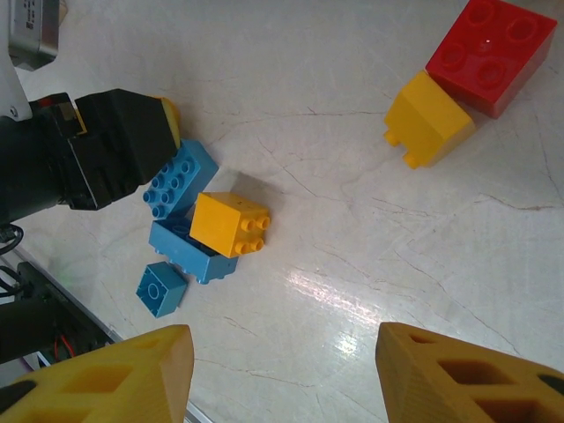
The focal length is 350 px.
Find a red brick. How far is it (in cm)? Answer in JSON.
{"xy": [492, 53], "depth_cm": 13.0}
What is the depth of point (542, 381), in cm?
6.1
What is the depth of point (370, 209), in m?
0.200
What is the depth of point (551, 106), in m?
0.152
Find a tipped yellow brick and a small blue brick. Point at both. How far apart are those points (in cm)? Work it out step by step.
Tipped yellow brick: pixel (427, 119), depth ≈ 15.1 cm
Small blue brick: pixel (160, 287), depth ≈ 27.7 cm
Difference in the image plane ≈ 18.9 cm
Depth difference = 27.7 − 15.1 = 12.6 cm
Distance = √(difference in the image plane² + depth difference²) = √(18.9² + 12.6²) = 22.7 cm
